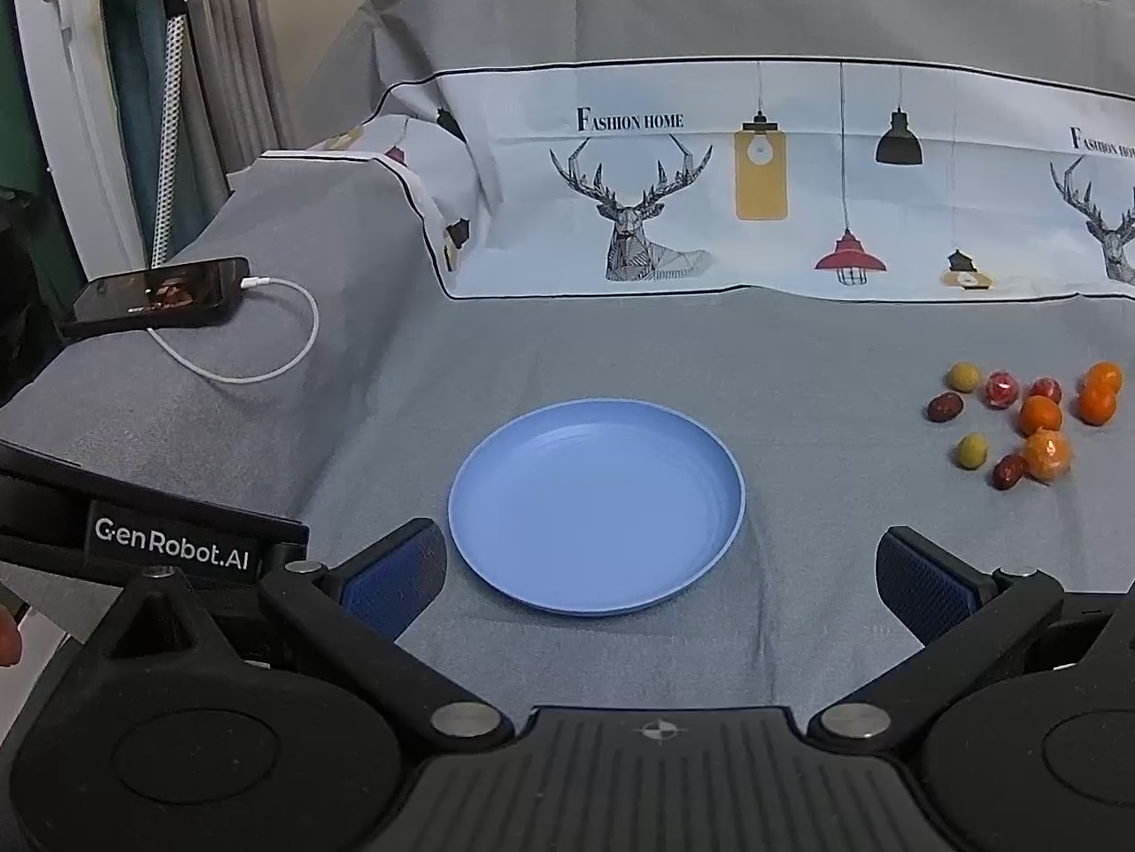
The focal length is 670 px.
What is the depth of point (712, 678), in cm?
34.5
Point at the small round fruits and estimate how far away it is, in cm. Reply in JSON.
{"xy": [1028, 422], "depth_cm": 49.0}
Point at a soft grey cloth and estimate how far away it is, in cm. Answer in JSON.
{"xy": [802, 346], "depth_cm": 61.1}
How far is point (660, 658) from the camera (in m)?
0.359
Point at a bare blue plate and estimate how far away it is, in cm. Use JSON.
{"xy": [722, 488], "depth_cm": 45.1}
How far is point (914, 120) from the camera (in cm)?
70.4
